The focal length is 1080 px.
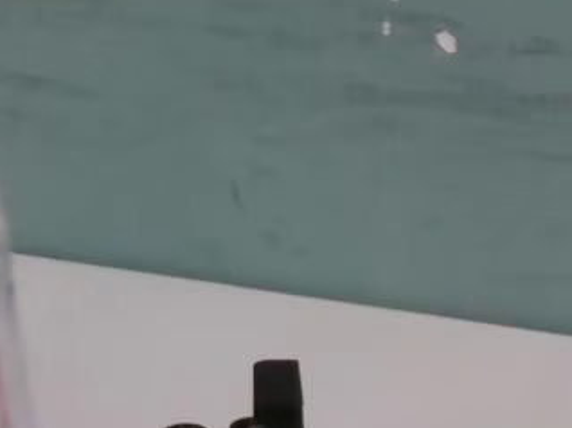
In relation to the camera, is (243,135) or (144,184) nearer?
(243,135)

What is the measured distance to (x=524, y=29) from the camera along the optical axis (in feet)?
1.42

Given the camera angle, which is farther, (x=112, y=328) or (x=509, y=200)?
(x=112, y=328)

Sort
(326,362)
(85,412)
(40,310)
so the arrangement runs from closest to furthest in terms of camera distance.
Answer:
1. (85,412)
2. (326,362)
3. (40,310)

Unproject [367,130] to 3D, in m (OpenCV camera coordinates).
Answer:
(0.036, -0.037, 0.479)

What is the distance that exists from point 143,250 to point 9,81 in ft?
0.37

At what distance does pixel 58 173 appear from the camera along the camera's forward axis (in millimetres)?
567

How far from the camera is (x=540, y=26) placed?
43.1 centimetres

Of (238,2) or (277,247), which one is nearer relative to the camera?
(238,2)

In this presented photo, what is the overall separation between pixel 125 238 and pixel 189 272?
40mm

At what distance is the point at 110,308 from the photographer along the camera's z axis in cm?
51.8

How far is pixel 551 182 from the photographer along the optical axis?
17.74 inches

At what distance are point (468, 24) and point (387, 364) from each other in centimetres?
14.2

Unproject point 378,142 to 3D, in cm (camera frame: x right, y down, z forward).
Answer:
(4.1, -3.1, 47.8)

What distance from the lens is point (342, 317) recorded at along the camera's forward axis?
0.49m

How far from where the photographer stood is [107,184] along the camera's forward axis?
55.4 centimetres

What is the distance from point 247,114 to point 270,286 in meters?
0.09

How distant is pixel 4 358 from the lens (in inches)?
8.51

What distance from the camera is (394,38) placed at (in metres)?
0.46

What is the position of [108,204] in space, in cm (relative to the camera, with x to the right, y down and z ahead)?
(-9.2, -0.5, 55.9)

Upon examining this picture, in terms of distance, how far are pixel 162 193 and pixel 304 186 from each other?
0.08 m

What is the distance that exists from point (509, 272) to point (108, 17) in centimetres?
22.1

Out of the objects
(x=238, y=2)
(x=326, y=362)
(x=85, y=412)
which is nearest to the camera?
(x=85, y=412)
